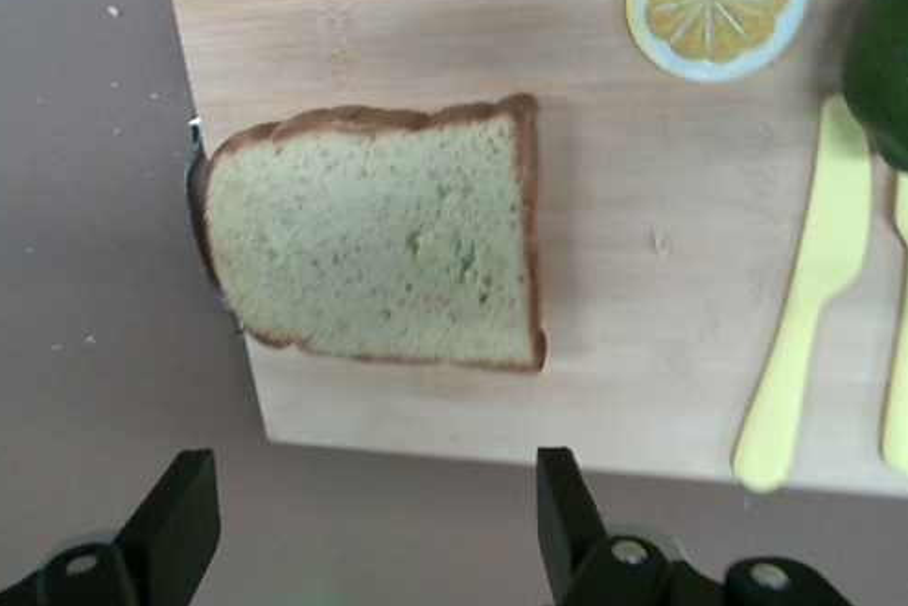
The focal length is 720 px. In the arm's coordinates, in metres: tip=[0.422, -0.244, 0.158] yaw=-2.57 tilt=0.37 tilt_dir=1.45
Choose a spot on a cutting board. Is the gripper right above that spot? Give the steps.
Cutting board: pixel (675, 181)
Going straight down, the gripper lands at: (473, 237)
Offset right in the picture ≈ 0.075 m
Offset up in the picture ≈ 0.023 m
Picture right, in the arm's axes = (cos(yaw), sin(yaw)) = (cos(-2.57), sin(-2.57)) = (-0.841, -0.541)
Picture up, in the arm's axes = (-sin(yaw), cos(yaw)) = (0.541, -0.841)
Move = offset right × picture right + offset up × picture up = 0.075 × (-0.841, -0.541) + 0.023 × (0.541, -0.841) = (-0.051, -0.060) m
Goal = tip + move = (0.422, -0.244) + (-0.051, -0.060) = (0.371, -0.304) m
Length of the move = √((-0.051)² + (-0.060)²) = 0.079 m
Lined up (within 0.02 m)? 0.079 ≥ 0.02, so no
